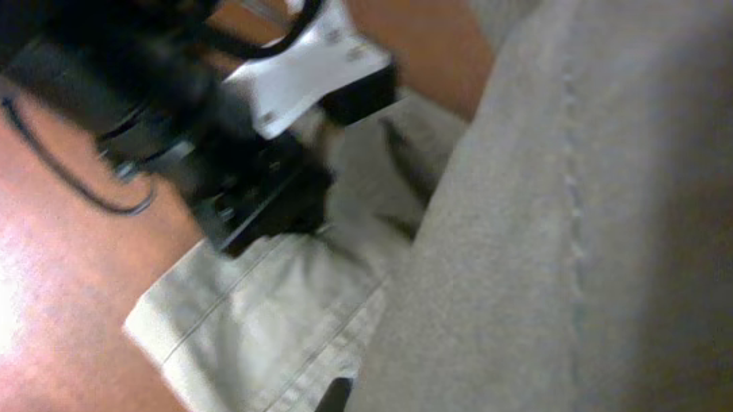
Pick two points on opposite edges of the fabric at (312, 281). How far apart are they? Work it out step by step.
True span: about 27.9 cm
Endpoints: (186, 407), (465, 129)
Span in the image = sqrt((465 - 186)^2 + (407 - 129)^2) = 394 px
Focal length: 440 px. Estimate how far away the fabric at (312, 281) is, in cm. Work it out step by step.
Depth = focal length * true span / span in the image = 440 * 27.9 / 394 = 31.2 cm
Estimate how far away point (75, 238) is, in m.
0.310
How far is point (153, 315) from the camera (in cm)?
30.1
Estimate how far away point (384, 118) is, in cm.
33.2
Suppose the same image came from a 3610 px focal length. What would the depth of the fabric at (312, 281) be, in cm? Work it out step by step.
Depth = focal length * true span / span in the image = 3610 * 27.9 / 394 = 255.6 cm
